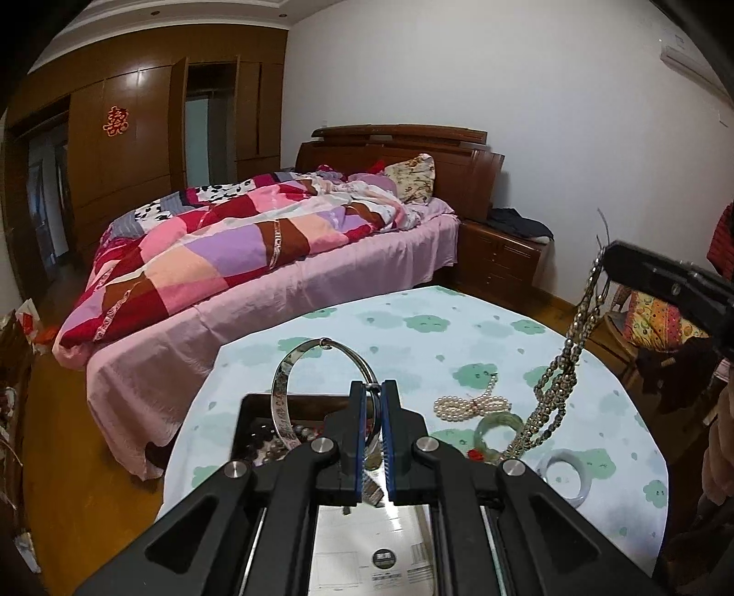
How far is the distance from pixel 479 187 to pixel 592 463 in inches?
66.42

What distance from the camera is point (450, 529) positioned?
47 millimetres

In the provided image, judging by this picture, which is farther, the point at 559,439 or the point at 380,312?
the point at 380,312

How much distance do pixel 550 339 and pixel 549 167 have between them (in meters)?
1.59

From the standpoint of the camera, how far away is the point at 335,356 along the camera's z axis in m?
0.36

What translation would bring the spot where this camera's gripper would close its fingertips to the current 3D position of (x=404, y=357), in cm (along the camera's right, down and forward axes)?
(4.6, 2.0, 23.8)

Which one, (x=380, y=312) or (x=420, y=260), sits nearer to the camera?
(x=380, y=312)

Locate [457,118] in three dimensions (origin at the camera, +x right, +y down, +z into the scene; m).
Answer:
(0.624, -1.413, 1.583)

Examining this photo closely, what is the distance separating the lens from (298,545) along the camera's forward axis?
0.04 meters

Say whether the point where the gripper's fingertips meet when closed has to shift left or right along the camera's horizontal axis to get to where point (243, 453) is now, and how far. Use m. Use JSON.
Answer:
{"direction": "left", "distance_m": 0.114}

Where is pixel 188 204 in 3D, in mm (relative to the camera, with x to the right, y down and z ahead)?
(-1189, -735, 1462)

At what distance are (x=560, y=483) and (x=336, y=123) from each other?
117.99 inches

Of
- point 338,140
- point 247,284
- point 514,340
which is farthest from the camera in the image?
point 338,140

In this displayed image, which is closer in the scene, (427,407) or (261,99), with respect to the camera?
(427,407)

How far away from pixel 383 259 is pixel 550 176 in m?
1.28

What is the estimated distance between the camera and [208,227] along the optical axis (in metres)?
0.89

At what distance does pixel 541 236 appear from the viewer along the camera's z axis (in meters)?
1.39

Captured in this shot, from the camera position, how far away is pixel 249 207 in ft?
3.46

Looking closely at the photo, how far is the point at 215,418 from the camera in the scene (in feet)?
0.84

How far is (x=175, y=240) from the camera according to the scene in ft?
2.65

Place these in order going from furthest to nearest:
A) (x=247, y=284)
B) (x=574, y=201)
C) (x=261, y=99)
(x=261, y=99) > (x=574, y=201) > (x=247, y=284)

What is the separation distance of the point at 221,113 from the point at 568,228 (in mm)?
3707

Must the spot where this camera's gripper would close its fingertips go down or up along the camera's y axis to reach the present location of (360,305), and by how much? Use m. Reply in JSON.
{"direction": "up", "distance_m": 0.053}

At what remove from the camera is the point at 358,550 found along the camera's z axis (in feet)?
0.54

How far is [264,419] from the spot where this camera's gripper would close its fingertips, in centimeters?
18.3

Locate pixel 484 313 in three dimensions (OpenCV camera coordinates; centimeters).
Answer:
(19.5, -0.5, 45.7)

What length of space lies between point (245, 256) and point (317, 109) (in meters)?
2.55
